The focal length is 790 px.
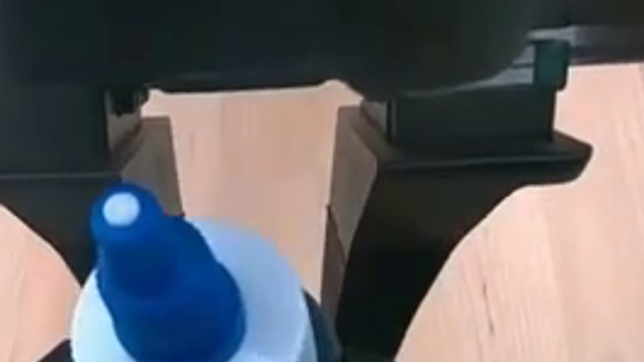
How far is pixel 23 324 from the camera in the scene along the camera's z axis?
34.8 centimetres

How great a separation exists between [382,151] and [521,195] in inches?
9.95

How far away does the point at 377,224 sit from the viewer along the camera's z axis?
0.128m

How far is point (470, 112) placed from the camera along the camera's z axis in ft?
0.398

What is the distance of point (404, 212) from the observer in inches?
4.98

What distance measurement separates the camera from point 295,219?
14.43 inches

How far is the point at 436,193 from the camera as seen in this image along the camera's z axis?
0.124 meters

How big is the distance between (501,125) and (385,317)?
3.7 centimetres

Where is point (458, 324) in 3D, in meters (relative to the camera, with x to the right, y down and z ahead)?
(0.053, 0.059, 0.336)

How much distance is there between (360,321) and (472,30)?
0.265 feet

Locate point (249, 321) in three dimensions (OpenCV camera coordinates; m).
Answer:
(-0.008, 0.016, 0.088)

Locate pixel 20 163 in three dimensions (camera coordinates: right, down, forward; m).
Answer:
(-0.046, -0.003, 0.116)

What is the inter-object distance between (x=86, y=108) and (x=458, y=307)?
0.818 feet

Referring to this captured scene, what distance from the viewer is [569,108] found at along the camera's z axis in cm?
38.5

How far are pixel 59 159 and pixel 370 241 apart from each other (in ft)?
0.166

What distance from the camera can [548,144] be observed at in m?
0.124

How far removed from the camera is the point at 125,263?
0.241 ft
